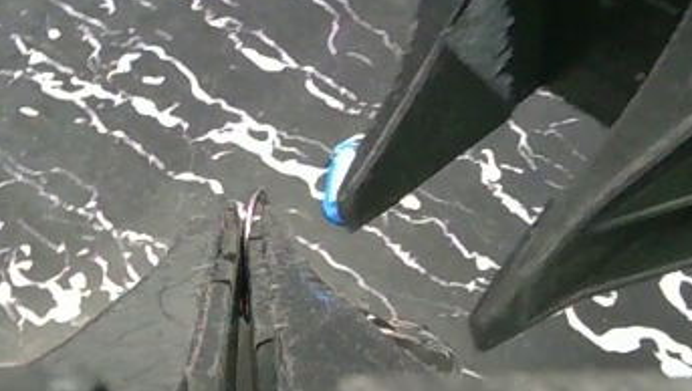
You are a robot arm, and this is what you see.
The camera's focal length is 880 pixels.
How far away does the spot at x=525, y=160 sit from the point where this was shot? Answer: 47.8 cm.
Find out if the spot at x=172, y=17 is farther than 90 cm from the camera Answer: No.
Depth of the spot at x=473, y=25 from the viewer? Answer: 22.5 cm.
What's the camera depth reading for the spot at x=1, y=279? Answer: 38.9 cm.
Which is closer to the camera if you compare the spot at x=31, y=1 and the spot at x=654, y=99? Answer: The spot at x=654, y=99.
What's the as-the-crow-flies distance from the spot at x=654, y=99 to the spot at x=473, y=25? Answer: 5.3 cm.
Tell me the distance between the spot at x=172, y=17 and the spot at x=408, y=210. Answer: 18.2 cm.
